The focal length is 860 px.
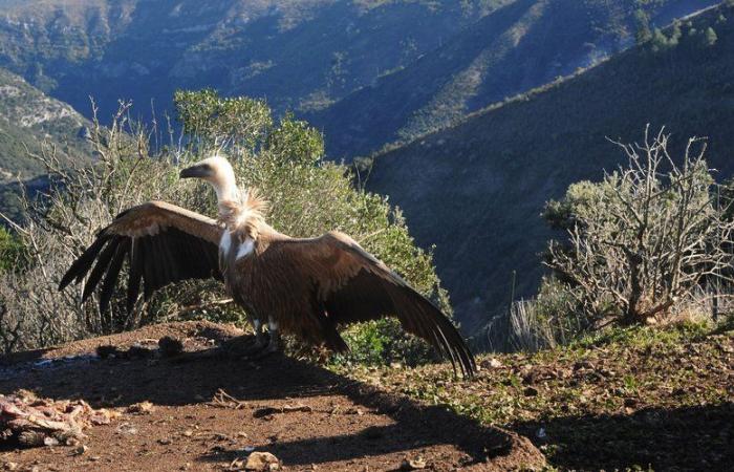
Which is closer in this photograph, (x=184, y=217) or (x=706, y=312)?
(x=184, y=217)

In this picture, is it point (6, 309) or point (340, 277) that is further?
point (6, 309)

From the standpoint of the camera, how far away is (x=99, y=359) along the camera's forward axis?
7379mm

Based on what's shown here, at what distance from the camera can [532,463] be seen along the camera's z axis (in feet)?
14.3

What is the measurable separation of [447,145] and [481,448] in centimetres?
6057

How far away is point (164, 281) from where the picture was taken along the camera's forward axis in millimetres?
8016

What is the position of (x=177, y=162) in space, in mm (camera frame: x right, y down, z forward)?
(-2482, -970, 11281)

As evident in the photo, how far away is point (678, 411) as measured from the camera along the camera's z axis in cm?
525

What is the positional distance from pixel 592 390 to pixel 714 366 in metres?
1.13

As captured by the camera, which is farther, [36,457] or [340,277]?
[340,277]

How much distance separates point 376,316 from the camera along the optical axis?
6.41m

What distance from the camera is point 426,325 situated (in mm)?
6035

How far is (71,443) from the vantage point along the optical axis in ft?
16.9

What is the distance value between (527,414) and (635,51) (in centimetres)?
5655

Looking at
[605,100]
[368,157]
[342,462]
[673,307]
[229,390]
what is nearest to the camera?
[342,462]

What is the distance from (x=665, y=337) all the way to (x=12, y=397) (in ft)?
17.6

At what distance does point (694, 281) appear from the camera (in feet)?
31.7

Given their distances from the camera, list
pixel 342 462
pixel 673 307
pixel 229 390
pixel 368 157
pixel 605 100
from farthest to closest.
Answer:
pixel 368 157 > pixel 605 100 > pixel 673 307 > pixel 229 390 > pixel 342 462

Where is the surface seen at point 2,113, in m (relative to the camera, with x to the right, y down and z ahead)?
(-30.87, -10.35, 72.88)

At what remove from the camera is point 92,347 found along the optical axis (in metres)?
7.79

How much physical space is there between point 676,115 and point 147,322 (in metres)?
44.1

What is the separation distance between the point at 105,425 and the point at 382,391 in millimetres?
1836

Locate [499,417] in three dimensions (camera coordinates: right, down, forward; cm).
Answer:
(82, 112, 532)
